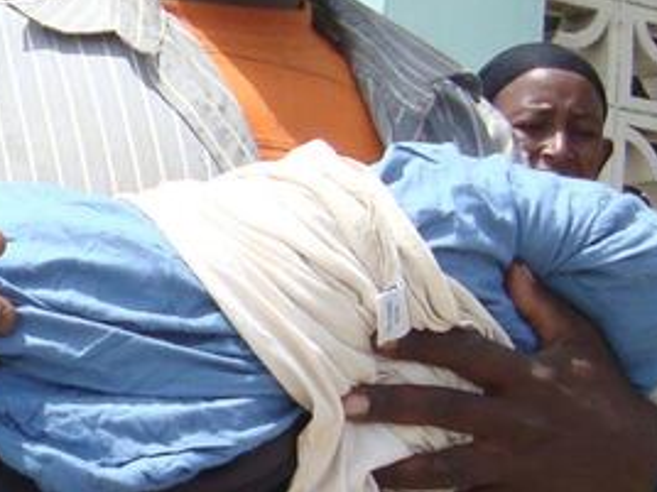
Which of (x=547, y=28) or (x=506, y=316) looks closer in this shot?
(x=506, y=316)

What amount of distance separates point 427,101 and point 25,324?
0.63m

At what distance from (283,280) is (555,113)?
2646 millimetres

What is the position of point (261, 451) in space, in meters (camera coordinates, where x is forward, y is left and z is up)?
(1.56, 0.05, -0.15)

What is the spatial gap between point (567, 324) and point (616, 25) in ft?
12.7

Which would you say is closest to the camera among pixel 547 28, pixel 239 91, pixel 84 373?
pixel 84 373

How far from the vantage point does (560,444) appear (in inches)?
66.2

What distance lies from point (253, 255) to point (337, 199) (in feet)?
0.28

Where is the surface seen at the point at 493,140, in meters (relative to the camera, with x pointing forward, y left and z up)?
(2.12, -0.17, 0.11)

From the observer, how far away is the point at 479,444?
1.66 m

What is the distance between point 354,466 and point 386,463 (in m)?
0.03

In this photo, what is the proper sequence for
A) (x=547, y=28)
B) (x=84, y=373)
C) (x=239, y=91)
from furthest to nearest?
(x=547, y=28), (x=239, y=91), (x=84, y=373)

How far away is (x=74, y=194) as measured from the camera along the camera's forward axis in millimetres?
1605

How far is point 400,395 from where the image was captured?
5.31 ft

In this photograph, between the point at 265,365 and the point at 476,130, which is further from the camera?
the point at 476,130

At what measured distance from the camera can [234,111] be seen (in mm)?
1908

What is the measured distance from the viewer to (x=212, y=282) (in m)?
1.55

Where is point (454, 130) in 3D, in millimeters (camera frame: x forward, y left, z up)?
(2039, -122, 112)

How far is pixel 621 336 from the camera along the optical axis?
1.72 metres

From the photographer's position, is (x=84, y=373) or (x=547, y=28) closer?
(x=84, y=373)

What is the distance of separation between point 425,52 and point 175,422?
2.30ft

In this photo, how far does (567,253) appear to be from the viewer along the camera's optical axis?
5.50ft

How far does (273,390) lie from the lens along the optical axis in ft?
5.14
